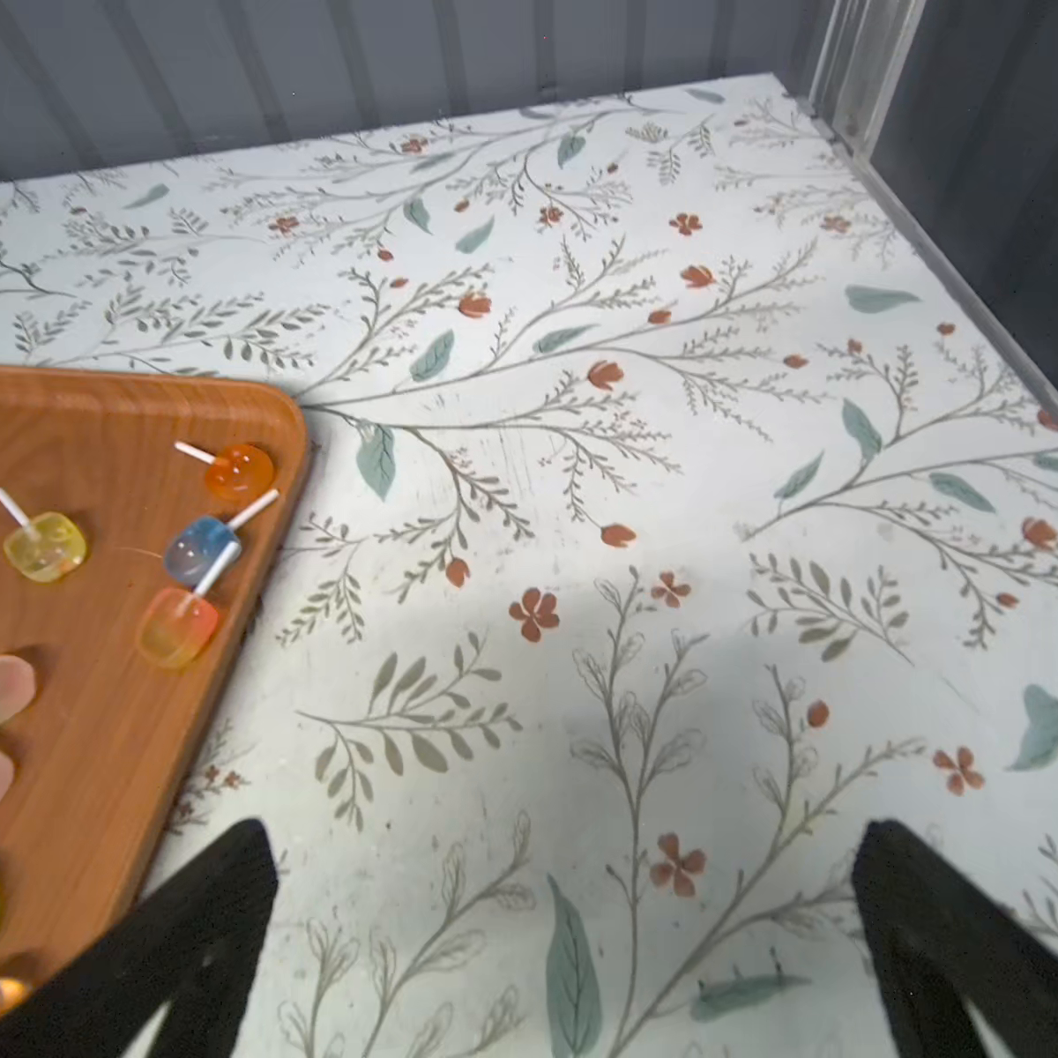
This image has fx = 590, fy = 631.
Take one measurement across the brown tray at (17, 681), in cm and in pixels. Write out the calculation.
Physical size ≈ 20.9 cm
Edges: (1, 974), (36, 371)
Size in the image = sqrt((36 - 1)^2 + (974 - 371)^2) = 604 px
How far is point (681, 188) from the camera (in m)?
0.318
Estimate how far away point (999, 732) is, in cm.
17.1
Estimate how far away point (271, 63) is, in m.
0.341
